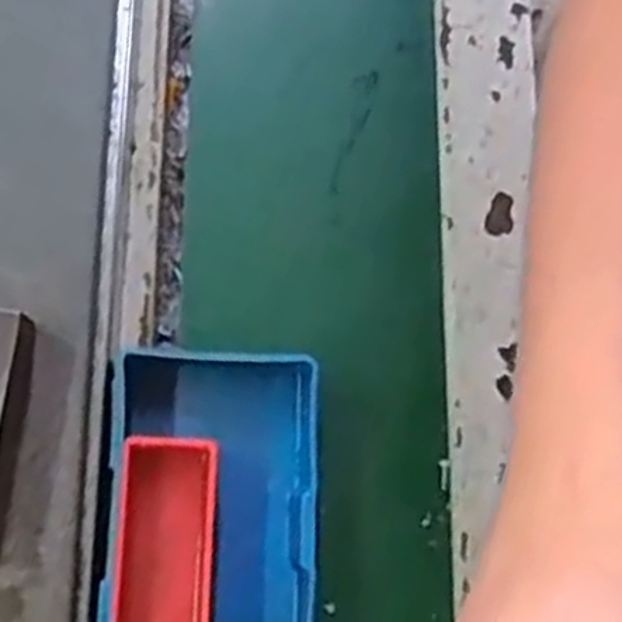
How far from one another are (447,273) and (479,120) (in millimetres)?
64

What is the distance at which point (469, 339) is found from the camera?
1.276 feet

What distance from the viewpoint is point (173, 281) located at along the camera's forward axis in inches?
15.85

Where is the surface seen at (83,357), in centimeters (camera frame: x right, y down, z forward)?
(-7.8, 1.5, 34.9)

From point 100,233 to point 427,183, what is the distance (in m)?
0.129

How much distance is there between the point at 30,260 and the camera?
0.352 metres

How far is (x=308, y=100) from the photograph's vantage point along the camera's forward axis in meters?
0.406

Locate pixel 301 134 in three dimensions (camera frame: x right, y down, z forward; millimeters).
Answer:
(-4, -72, 404)

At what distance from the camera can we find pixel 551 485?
0.636 ft

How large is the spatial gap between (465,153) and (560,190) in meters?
0.153

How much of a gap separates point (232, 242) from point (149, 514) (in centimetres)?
11.2

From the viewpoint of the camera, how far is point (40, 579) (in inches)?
13.17

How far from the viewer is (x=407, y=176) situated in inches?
15.61

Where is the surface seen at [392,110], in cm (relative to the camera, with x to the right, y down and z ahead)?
(3.3, -8.1, 40.0)

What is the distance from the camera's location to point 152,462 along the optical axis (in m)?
0.350

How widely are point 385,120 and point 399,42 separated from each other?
0.039 metres

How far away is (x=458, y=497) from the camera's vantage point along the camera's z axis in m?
0.382
